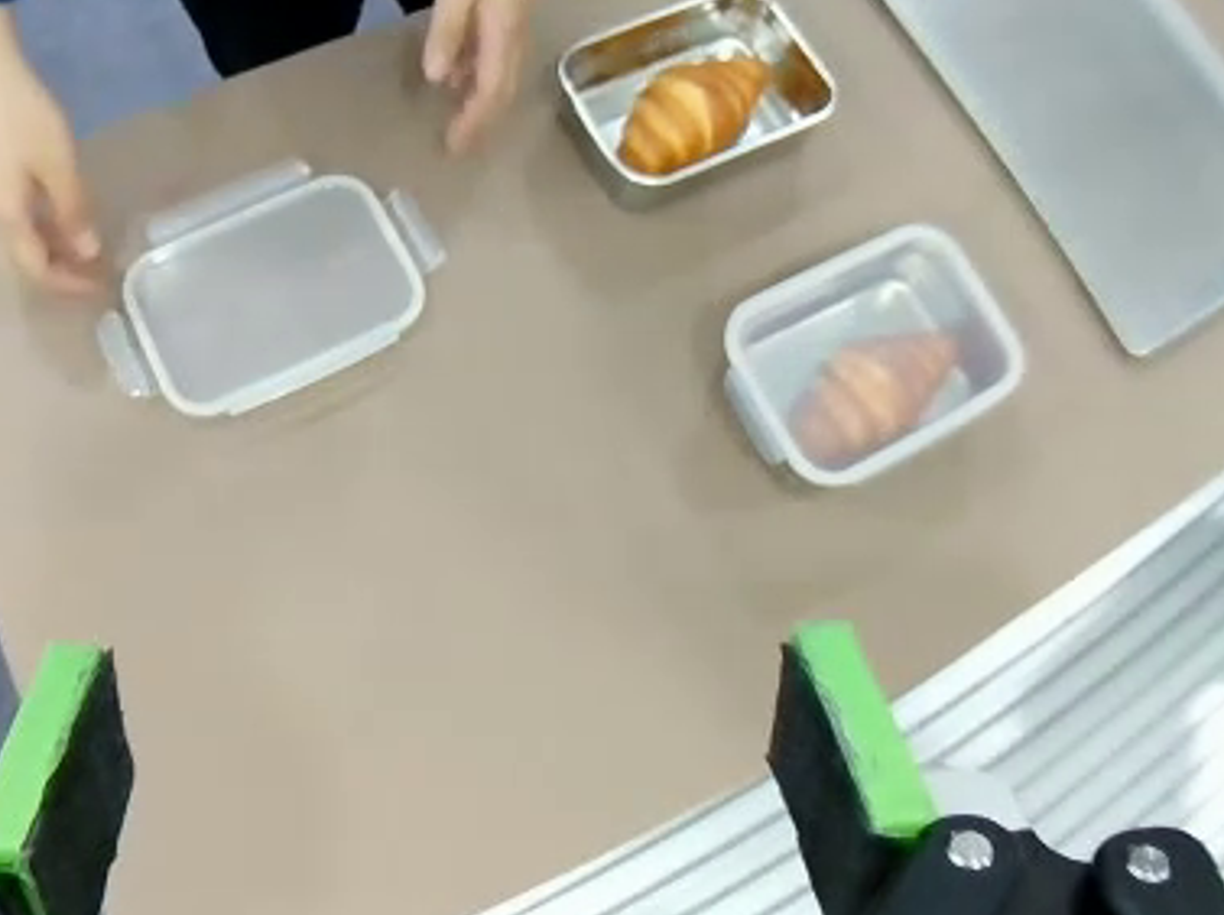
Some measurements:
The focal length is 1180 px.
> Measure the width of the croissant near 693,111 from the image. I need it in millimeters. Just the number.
65
